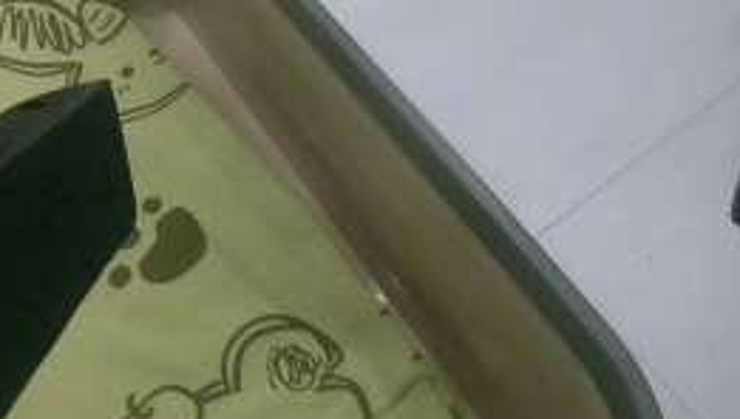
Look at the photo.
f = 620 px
For the point at (531, 276) and the point at (134, 338), whose distance to the camera is larger?
=> the point at (134, 338)
How far does the camera sit from the point at (214, 72)?
=> about 9.7 in
Tell me if the point at (4, 386) is beyond 1 in from the camera.
=> yep
What distance is there between the point at (483, 100) and the point at (531, 276)?
=> about 5.4 in
Tell me the distance from the viewpoint to the point at (316, 134).
=> about 7.6 in
